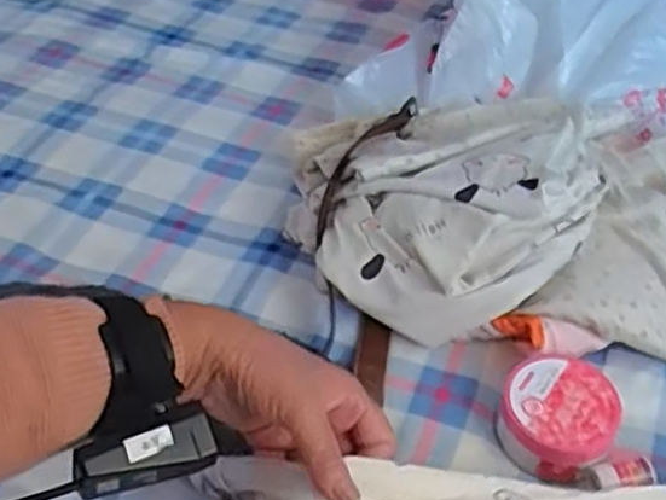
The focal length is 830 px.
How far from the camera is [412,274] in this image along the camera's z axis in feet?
2.292

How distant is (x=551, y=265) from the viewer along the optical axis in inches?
27.54

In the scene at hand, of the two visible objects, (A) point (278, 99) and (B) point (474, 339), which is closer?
(B) point (474, 339)

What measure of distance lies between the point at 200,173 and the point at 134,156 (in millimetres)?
74

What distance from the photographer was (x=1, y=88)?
0.958 metres

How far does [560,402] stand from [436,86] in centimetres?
40.7

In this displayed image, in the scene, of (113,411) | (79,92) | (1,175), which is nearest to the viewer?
(113,411)

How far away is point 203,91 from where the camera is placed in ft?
3.229

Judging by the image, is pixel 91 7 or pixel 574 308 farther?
pixel 91 7

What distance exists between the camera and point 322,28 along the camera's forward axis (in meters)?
1.131

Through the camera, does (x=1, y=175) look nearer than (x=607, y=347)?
No

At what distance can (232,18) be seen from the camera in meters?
1.122

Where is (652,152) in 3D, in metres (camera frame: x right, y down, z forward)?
(0.318, -0.097, 0.817)

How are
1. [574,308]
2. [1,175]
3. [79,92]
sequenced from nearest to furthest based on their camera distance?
[574,308]
[1,175]
[79,92]

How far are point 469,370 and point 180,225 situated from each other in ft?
1.037

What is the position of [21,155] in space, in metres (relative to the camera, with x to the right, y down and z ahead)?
(-0.327, -0.100, 0.877)

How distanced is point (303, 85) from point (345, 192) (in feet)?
0.924

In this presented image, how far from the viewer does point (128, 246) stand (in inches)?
31.61

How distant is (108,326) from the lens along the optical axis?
1.414ft

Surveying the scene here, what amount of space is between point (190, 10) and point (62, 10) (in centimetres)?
16.7

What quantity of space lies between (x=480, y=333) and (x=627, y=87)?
0.371m

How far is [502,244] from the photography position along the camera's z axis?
0.697 meters

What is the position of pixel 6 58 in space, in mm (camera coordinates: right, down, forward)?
(-396, -232, 1013)
